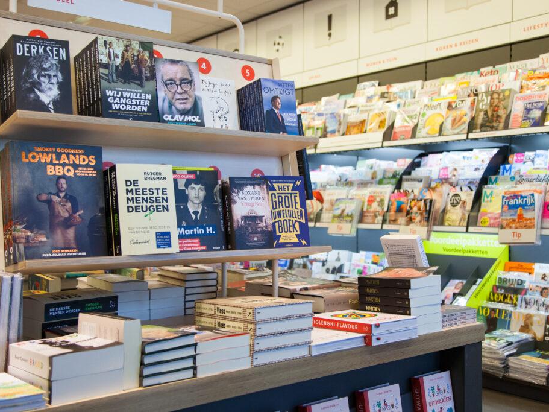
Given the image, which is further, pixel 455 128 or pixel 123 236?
pixel 455 128

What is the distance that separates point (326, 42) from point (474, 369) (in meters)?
3.95

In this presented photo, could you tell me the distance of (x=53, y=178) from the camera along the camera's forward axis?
1.84m

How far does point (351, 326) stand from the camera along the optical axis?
2.18 meters

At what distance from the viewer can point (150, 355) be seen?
1663mm

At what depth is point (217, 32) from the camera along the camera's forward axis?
720 centimetres

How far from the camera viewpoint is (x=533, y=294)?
3.37 m

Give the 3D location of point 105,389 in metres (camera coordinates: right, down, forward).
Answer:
(-0.45, 0.49, 1.58)

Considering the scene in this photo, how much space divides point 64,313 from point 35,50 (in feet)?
2.77

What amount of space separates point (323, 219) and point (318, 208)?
0.13m

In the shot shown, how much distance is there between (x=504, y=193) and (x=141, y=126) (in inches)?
85.0

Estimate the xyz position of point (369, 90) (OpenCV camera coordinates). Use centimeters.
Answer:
(75, -91, 461)

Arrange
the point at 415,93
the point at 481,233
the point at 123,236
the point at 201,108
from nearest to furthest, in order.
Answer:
the point at 123,236 → the point at 201,108 → the point at 481,233 → the point at 415,93

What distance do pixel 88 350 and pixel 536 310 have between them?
8.75ft

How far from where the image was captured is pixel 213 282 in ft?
8.49

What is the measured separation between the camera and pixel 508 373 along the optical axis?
10.8 feet

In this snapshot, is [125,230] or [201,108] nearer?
[125,230]

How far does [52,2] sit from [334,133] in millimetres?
2464

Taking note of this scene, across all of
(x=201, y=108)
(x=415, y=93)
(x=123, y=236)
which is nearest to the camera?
(x=123, y=236)

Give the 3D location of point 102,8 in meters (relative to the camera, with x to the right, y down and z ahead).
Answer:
(-0.68, -0.78, 2.35)

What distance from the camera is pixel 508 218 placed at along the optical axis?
3181mm

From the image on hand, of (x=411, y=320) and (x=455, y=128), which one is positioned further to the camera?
(x=455, y=128)

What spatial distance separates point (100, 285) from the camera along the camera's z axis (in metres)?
2.40
